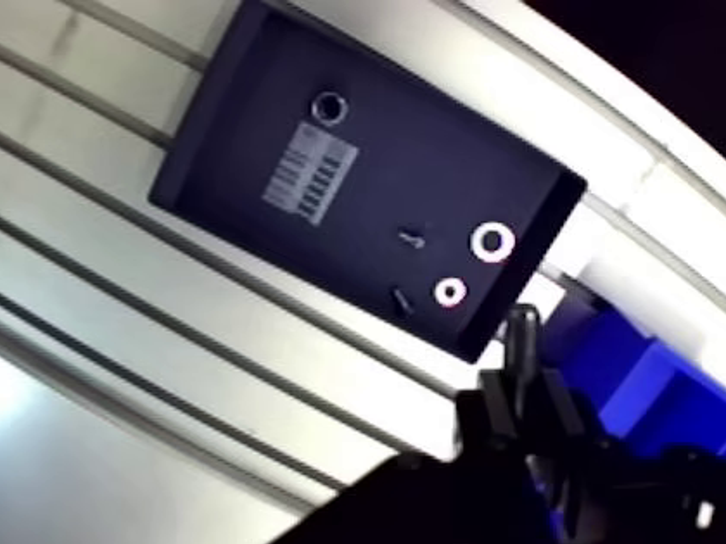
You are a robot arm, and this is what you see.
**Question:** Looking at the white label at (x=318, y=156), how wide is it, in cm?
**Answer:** 3.6 centimetres.

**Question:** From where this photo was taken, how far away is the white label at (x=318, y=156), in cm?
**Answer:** 35.9 centimetres.

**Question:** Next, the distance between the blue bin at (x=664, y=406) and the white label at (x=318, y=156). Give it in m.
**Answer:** 0.279 metres.

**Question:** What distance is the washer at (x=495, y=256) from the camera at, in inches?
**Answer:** 15.0 inches.

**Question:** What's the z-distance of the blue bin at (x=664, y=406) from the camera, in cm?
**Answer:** 42.7 centimetres.

